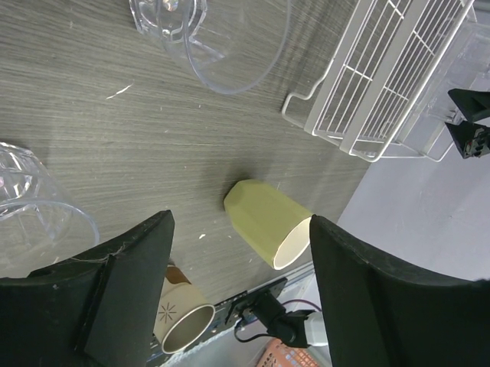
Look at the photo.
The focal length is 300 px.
How far forward must the end effector still travel before its fingertips draw even with the mug at (184, 313)? Answer in cm. Leave out the unit.
2.0
Sideways distance, fingertips to the dish rack at (385, 72)? Answer in cm.
right: 14.4
In which direction and by how much should the end effector translate sideways to align with the mug at (184, 313)? Answer in cm.
left: 6.7
Tell me whether the jaws would still fall short of the dish rack at (385, 72) once pushed 26 centimeters along their axis.
No.
